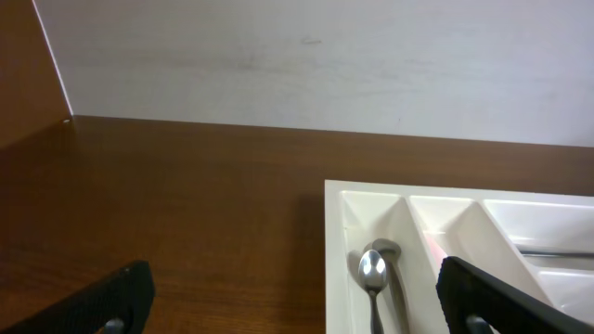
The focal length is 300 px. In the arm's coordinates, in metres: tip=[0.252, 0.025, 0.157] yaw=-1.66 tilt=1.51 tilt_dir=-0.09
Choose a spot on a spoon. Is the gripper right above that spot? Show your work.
Spoon: at (372, 269)
Where the gripper would land: below the picture
Error right in the picture ≈ 0.077 m
Error up in the picture ≈ 0.137 m
Picture right, in the arm's axes = (cos(yaw), sin(yaw)) = (cos(-1.66), sin(-1.66)) = (-0.089, -0.996)
Picture up, in the arm's axes = (-sin(yaw), cos(yaw)) = (0.996, -0.089)
Move = error right · picture right + error up · picture up = 0.077 · (-0.089, -0.996) + 0.137 · (0.996, -0.089) = (0.130, -0.089) m
New position = tip + move = (0.252, 0.025) + (0.130, -0.089) = (0.382, -0.064) m
Length of the move = √(0.130² + (-0.089)²) = 0.158 m
Lined up (within 0.02 m)? 0.158 ≥ 0.02, so no
